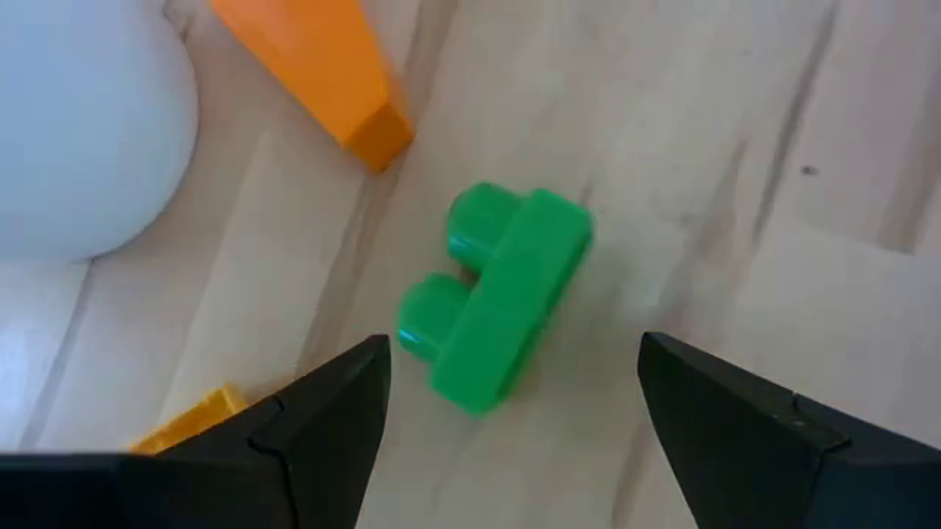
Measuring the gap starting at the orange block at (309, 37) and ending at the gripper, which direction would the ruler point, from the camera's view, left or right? Right.
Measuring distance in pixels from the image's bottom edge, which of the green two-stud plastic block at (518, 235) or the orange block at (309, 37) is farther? The orange block.
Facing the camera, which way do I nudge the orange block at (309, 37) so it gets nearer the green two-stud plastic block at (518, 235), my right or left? Left.
